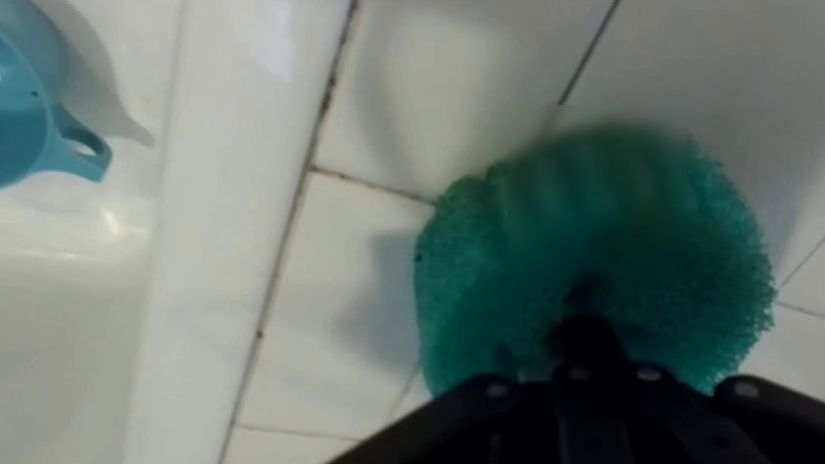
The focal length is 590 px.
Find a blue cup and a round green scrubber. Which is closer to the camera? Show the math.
Blue cup: at (24, 138), depth ≈ 28.6 cm
Round green scrubber: at (600, 227), depth ≈ 14.0 cm
Comparison: 14.0 < 28.6
Closer: round green scrubber
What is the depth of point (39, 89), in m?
0.260
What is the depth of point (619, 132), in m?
0.161
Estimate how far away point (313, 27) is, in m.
0.135
